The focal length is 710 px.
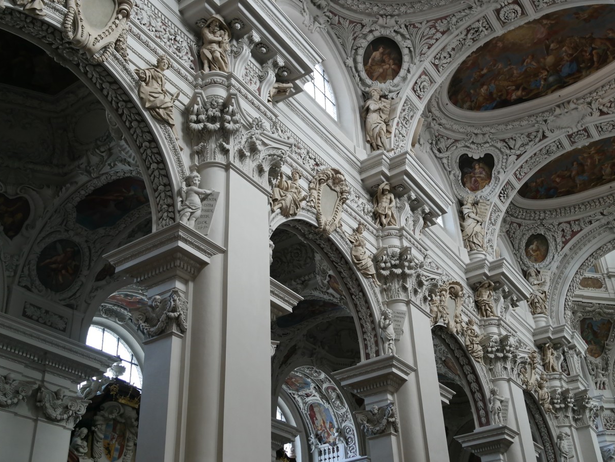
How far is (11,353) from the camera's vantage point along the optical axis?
31.4 ft

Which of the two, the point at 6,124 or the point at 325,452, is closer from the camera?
the point at 6,124

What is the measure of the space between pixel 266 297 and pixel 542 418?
12027mm

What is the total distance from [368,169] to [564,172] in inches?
374

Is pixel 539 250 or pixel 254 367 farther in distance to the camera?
pixel 539 250

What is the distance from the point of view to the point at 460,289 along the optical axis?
14198mm

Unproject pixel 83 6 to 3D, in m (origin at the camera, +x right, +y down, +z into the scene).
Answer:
(-2.26, -2.26, 7.32)

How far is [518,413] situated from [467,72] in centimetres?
736

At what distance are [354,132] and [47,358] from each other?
6.31 metres

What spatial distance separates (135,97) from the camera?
7.53 meters

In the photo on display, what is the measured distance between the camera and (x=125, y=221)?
34.6 feet

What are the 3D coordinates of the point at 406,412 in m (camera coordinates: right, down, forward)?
(1.43, 2.60, 10.18)

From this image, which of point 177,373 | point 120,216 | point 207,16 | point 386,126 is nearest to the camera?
point 177,373

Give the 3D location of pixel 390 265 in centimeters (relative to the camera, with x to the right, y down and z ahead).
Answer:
(132, 54, 1125)

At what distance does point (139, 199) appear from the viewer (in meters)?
10.3

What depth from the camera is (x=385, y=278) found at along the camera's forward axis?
37.0 feet

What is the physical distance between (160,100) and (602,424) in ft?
75.8

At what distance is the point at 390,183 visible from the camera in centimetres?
1222

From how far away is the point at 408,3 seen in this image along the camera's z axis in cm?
1355

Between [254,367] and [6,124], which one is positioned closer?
[254,367]

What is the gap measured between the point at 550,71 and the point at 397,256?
7411 mm

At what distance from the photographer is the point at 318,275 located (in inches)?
467

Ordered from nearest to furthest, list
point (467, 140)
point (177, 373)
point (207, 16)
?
point (177, 373), point (207, 16), point (467, 140)
